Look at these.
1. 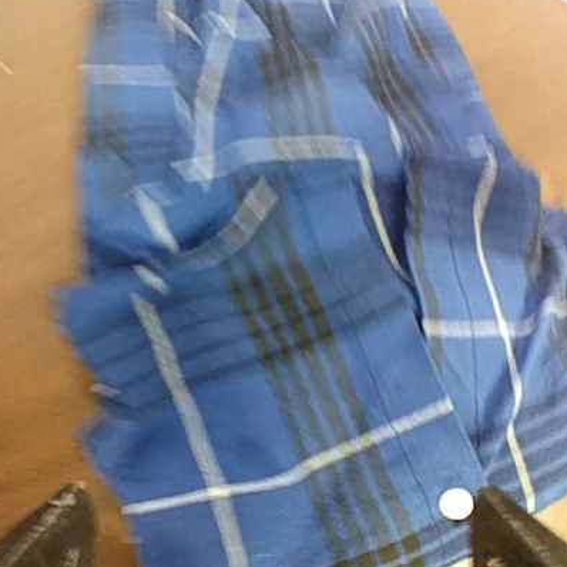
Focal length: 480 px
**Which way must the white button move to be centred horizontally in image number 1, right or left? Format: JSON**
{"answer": "left"}

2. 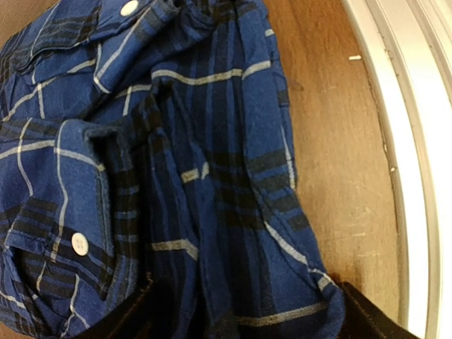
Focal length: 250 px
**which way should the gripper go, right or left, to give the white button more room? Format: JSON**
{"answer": "right"}

